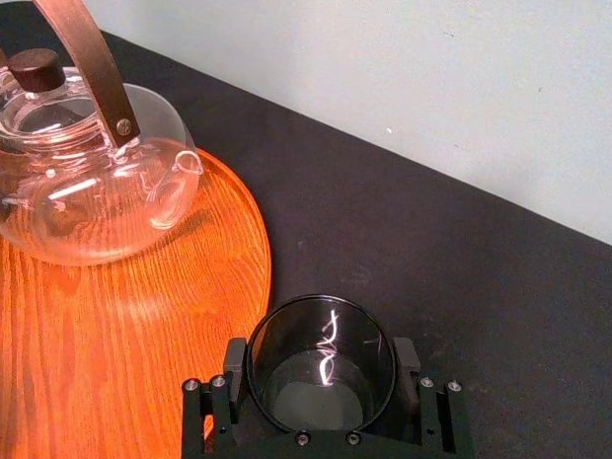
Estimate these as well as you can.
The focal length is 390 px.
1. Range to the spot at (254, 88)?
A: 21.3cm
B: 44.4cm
B
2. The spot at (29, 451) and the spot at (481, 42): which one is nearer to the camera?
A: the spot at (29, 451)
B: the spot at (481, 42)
A
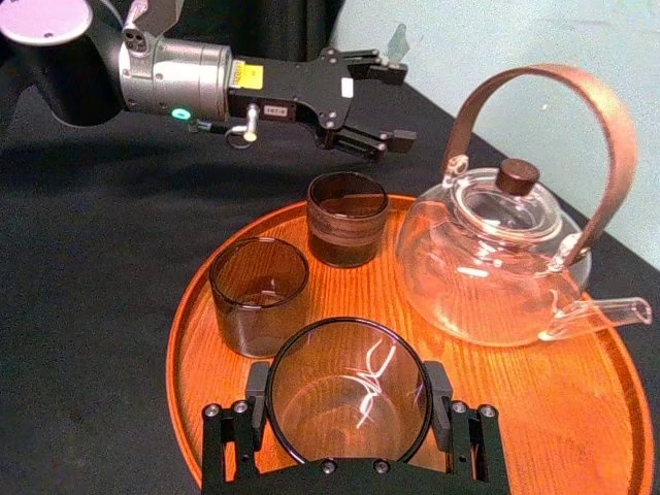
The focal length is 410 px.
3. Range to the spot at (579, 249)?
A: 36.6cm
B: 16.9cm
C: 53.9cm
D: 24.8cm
D
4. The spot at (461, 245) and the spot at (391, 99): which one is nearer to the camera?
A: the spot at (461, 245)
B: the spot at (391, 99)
A
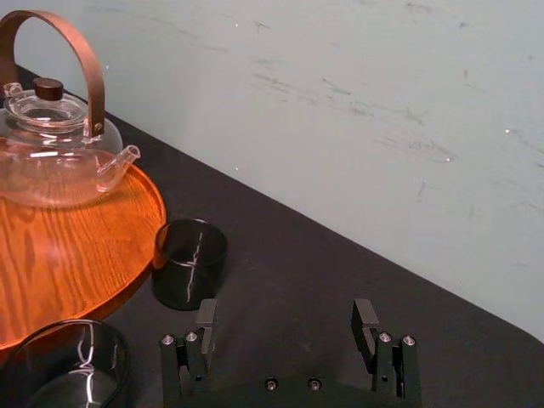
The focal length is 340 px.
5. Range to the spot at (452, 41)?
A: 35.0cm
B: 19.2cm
A
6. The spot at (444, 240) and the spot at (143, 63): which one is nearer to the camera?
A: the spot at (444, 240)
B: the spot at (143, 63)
A
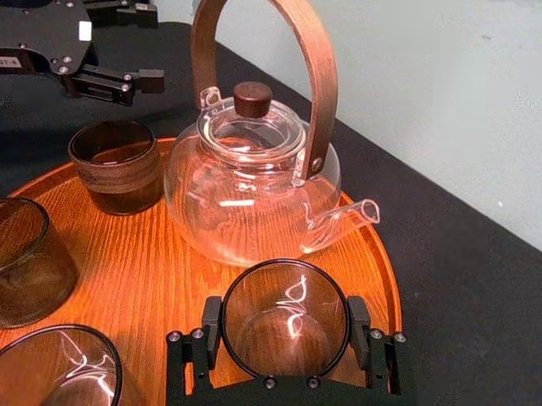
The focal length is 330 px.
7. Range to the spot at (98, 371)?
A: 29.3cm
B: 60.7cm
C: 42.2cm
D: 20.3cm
D
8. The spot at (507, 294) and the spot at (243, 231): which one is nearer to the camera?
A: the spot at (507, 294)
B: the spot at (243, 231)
B
